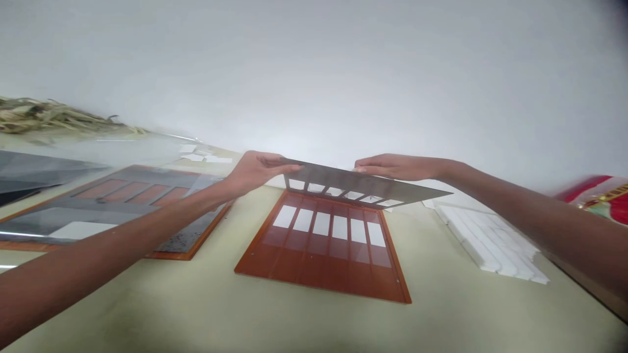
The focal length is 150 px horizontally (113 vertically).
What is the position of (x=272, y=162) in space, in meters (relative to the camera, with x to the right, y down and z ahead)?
(-0.086, -0.029, 0.278)

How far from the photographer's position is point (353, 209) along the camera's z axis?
451 mm

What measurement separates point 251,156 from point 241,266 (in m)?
0.245

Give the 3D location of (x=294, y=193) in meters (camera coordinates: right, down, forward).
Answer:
(-0.074, 0.072, 0.454)

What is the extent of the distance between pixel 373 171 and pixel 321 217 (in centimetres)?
23.2

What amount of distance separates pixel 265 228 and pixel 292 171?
0.639ft

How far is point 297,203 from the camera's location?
42.4 centimetres

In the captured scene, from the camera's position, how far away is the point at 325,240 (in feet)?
1.113

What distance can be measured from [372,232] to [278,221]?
0.764ft

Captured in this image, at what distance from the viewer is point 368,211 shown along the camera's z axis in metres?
0.454

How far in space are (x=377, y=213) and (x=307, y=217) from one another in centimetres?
21.2

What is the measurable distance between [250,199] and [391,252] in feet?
1.258

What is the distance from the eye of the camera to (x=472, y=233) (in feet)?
1.467

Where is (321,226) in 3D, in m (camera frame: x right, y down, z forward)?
(0.004, 0.165, 0.369)

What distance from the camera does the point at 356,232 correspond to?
37.7 cm

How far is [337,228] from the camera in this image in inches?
14.72

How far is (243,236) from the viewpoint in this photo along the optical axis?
31.2cm

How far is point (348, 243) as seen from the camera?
13.54 inches
